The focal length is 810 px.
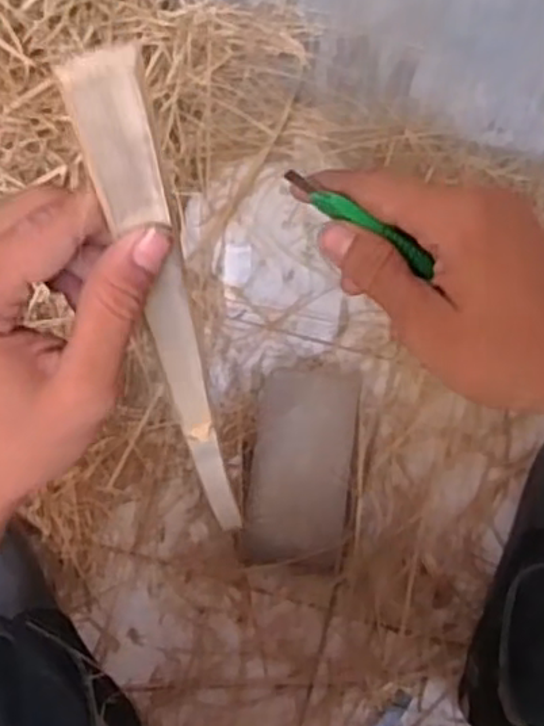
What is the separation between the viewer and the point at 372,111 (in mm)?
1031

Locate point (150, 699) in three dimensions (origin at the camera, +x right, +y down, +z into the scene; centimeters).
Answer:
(-12.9, 35.8, 84.0)

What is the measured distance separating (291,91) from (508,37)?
0.270 meters

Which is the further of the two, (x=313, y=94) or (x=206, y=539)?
(x=313, y=94)

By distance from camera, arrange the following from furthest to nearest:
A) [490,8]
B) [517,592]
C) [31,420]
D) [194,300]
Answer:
[194,300] → [490,8] → [517,592] → [31,420]

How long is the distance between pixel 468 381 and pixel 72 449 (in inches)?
6.35

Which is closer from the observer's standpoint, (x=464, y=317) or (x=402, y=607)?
(x=464, y=317)

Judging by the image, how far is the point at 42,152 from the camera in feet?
2.881

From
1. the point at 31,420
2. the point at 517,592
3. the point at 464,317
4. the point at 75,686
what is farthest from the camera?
the point at 517,592

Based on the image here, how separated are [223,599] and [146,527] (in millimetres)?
119

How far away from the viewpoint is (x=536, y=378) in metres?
0.333

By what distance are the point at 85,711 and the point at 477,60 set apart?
0.772 metres

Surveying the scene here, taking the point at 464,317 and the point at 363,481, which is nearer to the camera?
the point at 464,317

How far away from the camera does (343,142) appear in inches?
40.37

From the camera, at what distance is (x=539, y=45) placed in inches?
34.49

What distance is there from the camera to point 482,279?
1.087 ft

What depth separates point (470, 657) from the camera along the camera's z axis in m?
0.812

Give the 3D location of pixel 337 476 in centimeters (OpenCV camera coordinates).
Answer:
(7.0, 12.1, 85.7)

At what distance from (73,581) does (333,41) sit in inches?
26.38

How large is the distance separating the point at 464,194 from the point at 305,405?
532mm

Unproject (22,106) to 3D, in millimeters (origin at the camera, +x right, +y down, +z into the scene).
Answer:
(-251, -256, 840)

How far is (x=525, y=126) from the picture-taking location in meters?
0.989

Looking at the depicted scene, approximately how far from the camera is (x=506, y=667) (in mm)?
709
